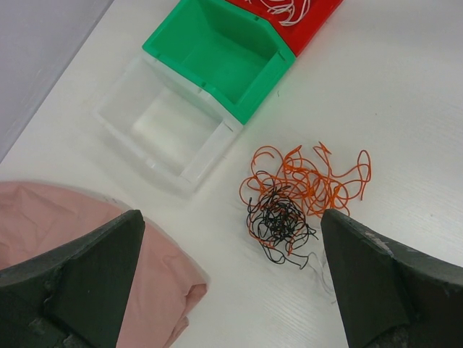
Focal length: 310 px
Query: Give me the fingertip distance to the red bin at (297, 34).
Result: 36.1 centimeters
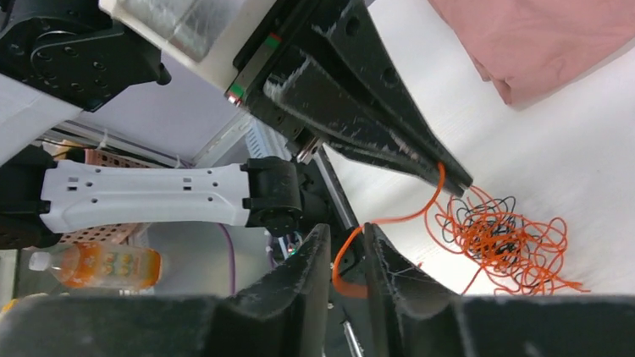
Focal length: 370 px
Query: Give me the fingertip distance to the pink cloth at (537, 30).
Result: 39.9 centimeters
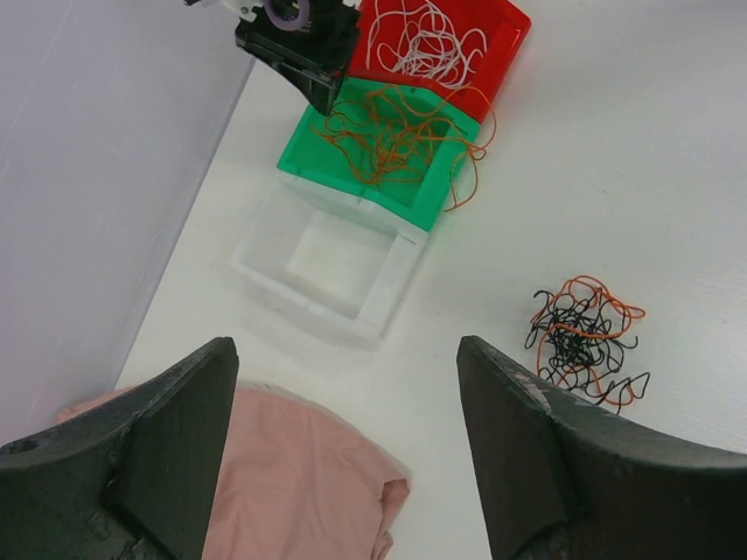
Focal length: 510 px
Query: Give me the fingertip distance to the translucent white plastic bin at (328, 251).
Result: 44.1 centimeters
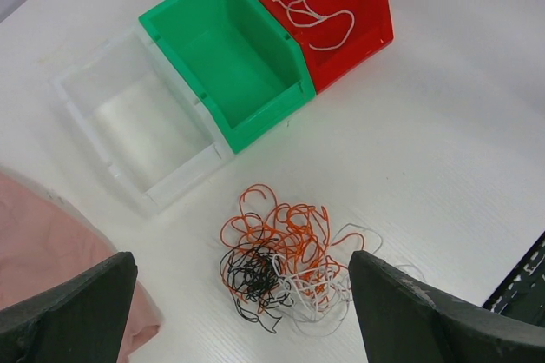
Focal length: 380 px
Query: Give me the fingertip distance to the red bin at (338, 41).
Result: 41.9 centimeters
